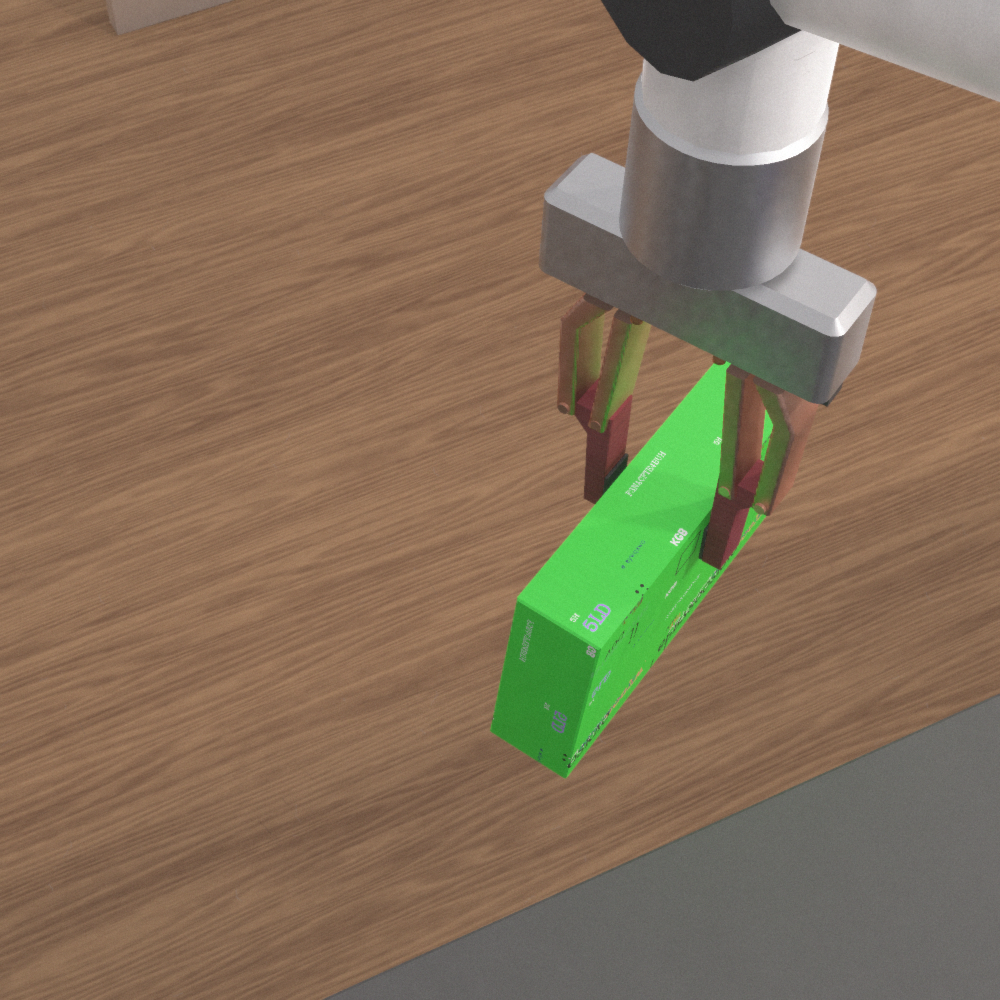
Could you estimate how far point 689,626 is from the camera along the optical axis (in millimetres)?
2070

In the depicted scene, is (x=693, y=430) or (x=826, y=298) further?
(x=693, y=430)

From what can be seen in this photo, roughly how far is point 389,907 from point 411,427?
1.918 feet

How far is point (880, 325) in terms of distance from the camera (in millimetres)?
2335

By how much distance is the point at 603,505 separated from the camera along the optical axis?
0.786 meters

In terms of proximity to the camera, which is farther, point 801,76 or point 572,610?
point 572,610

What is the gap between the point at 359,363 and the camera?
7.564ft

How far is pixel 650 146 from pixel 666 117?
0.56 inches

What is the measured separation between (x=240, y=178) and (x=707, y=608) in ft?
2.763

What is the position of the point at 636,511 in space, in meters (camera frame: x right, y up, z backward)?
(0.052, -0.004, -0.786)

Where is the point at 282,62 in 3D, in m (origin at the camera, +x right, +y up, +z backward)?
(-0.281, 0.565, -2.643)

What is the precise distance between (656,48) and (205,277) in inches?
72.15

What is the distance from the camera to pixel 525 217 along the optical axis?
245.4 centimetres

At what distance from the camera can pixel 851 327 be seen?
0.684 m

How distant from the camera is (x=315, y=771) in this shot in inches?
77.43

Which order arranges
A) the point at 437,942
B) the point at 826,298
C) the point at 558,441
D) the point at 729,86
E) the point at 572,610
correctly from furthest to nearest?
the point at 558,441 > the point at 437,942 > the point at 572,610 > the point at 826,298 > the point at 729,86

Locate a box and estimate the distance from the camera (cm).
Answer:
(617, 588), 76.3 cm

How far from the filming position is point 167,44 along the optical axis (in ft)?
8.756
